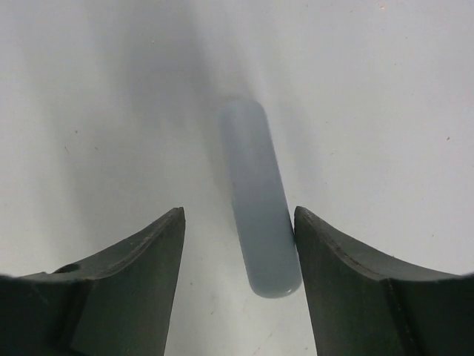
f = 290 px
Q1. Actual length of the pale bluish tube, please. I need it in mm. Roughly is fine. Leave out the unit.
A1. 103

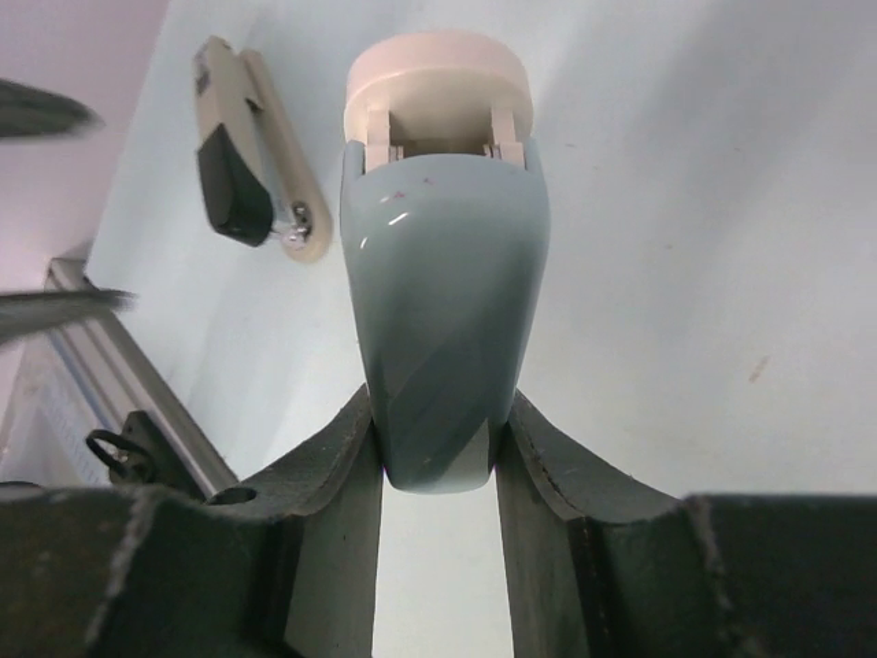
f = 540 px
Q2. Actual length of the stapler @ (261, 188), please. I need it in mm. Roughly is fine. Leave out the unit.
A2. 134

